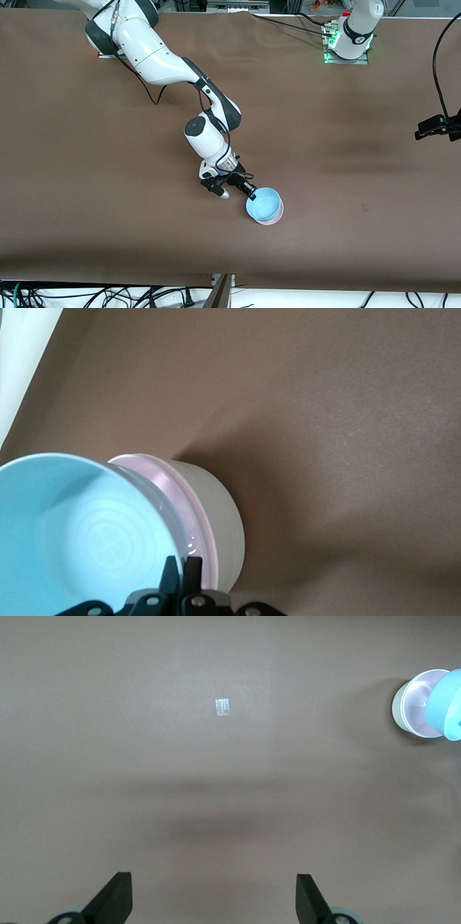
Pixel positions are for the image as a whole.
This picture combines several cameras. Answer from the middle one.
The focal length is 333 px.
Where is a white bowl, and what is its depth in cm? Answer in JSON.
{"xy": [222, 506], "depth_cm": 20.3}
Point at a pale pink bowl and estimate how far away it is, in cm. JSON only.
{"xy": [178, 494], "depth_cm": 17.6}
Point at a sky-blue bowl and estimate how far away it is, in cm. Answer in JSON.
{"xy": [60, 540], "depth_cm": 20.4}
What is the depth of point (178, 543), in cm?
14.9
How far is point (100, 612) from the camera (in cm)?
10.9
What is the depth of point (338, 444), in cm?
18.0
